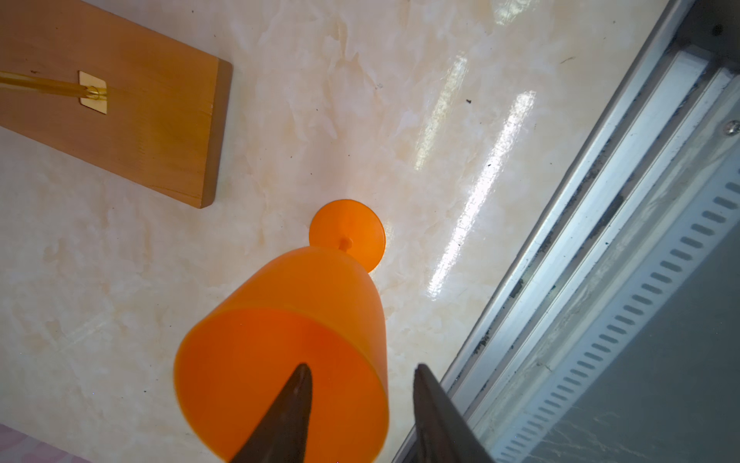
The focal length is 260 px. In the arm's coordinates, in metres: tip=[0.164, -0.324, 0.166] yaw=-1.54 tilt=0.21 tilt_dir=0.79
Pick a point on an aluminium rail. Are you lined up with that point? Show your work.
Aluminium rail: pixel (600, 240)
Where the gripper would land: (382, 234)
Error right in the picture ≈ 0.187 m
Error up in the picture ≈ 0.002 m
Picture right, in the arm's axes = (cos(yaw), sin(yaw)) = (cos(-1.54), sin(-1.54)) = (0.031, -1.000)
Picture up, in the arm's axes = (-sin(yaw), cos(yaw)) = (1.000, 0.031)
Move = error right · picture right + error up · picture up = 0.187 · (0.031, -1.000) + 0.002 · (1.000, 0.031) = (0.008, -0.187) m
New position = tip + move = (0.164, -0.324) + (0.008, -0.187) = (0.172, -0.511) m
Length of the move = √(0.008² + (-0.187)²) = 0.187 m
Lined up (within 0.02 m)? 0.187 ≥ 0.02, so no
